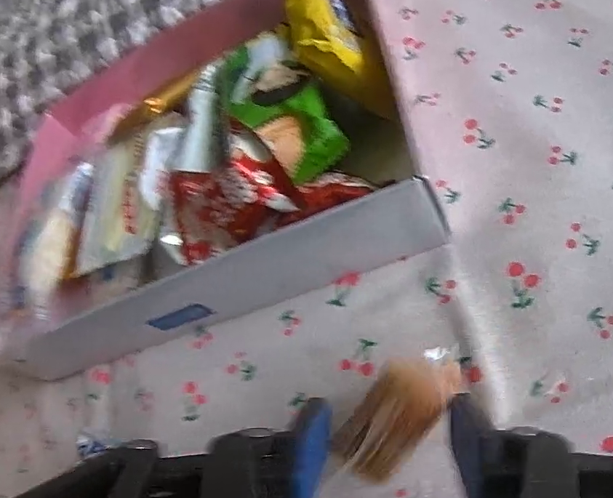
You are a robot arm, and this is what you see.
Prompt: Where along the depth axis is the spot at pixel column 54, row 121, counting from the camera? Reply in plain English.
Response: From the lens, the spot at pixel column 54, row 121 is about 365 mm away.

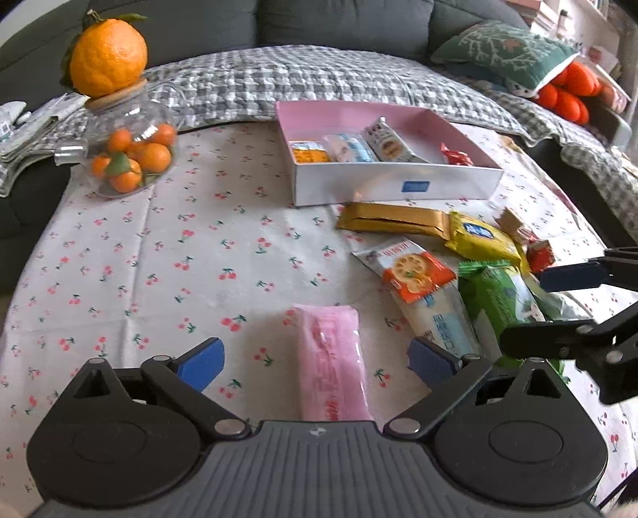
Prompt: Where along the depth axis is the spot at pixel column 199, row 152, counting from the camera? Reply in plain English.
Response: From the lens, the spot at pixel column 199, row 152 is about 348 mm away.

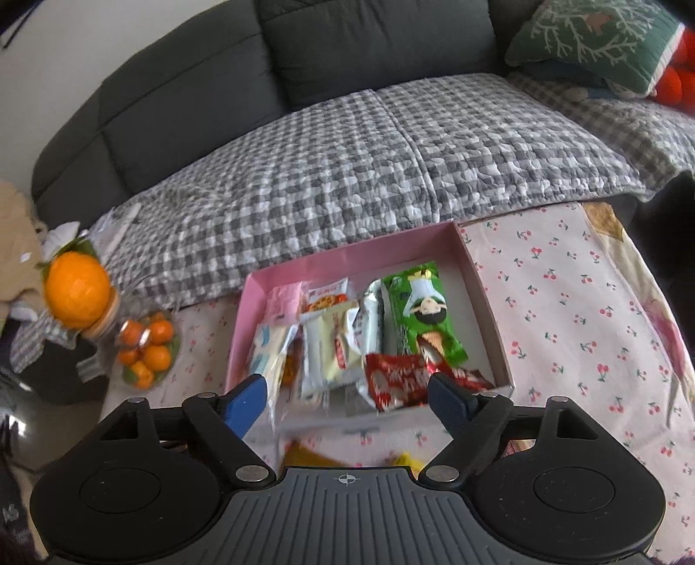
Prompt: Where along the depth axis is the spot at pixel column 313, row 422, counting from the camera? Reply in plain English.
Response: From the lens, the spot at pixel column 313, row 422 is about 237 mm away.

